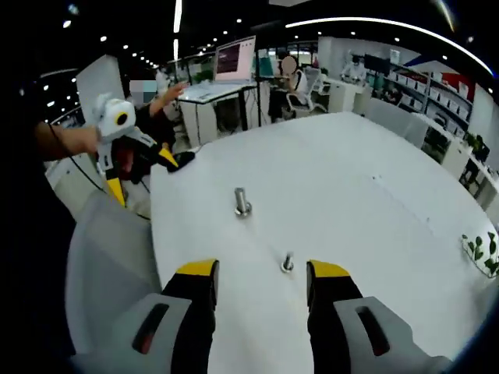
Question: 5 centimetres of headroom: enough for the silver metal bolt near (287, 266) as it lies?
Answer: yes

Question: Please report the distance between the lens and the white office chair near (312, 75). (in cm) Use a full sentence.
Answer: The distance from the camera to the white office chair near (312, 75) comes out to 224.7 centimetres.

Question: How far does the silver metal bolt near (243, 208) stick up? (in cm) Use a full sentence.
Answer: The silver metal bolt near (243, 208) rises 6.7 centimetres from the table.

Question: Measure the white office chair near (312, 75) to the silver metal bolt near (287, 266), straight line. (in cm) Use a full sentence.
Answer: The vector from the white office chair near (312, 75) to the silver metal bolt near (287, 266) has a length of 308.3 centimetres.

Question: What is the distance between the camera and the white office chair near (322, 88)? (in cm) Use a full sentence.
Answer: The camera is separated from the white office chair near (322, 88) by 249.8 centimetres.

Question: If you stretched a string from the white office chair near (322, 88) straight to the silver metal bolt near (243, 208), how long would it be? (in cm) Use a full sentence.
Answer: The 3D distance between the white office chair near (322, 88) and the silver metal bolt near (243, 208) comes to 320.4 centimetres.

